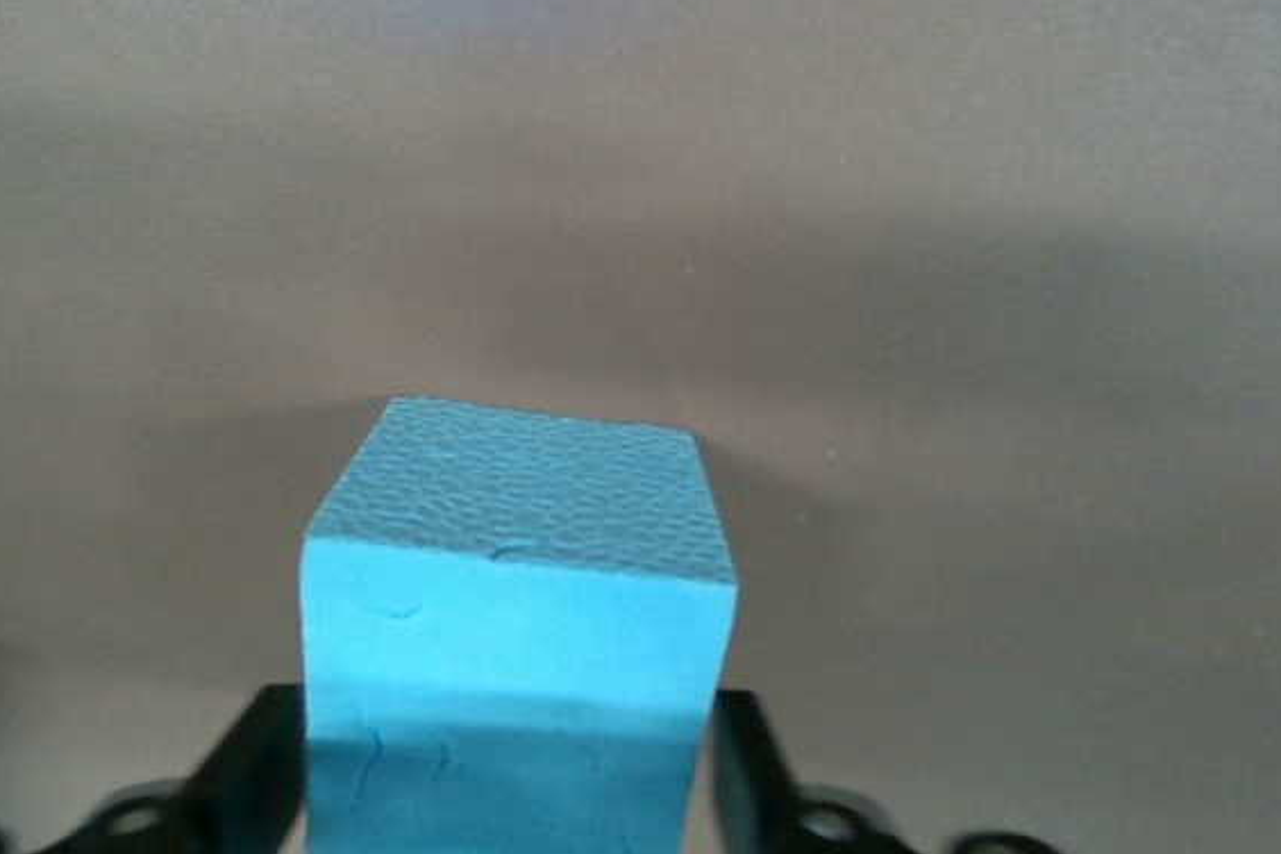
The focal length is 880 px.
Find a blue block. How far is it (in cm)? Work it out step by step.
Location: (518, 575)
Endpoints: (304, 632), (717, 684)
Span in pixels = √((717 - 304)² + (684 - 632)²) = 416 px
Actual span ≈ 5.8 cm
Distance from the camera = focal length · actual span / span in pixels = 880 · 5.8 / 416 = 12.3 cm
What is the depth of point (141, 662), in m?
0.196
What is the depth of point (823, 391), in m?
0.170
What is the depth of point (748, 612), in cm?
18.7
